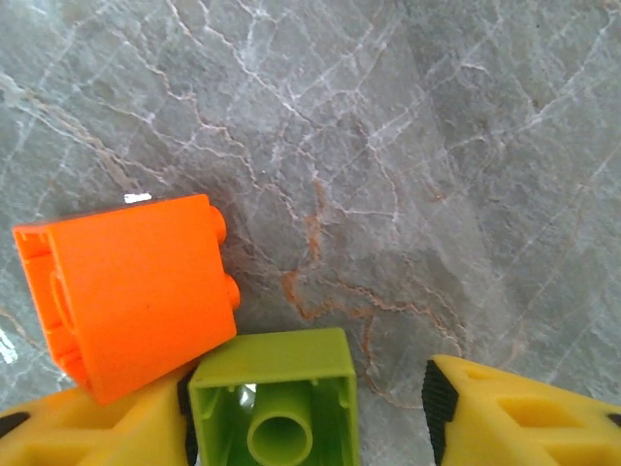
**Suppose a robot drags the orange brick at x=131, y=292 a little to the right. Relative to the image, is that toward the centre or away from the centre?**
toward the centre

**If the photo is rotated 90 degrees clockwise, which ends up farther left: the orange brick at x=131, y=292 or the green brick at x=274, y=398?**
the green brick

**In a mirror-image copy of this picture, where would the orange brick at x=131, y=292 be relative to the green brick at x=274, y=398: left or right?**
right

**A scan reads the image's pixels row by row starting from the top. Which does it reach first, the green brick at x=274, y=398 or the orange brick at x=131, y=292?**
the orange brick

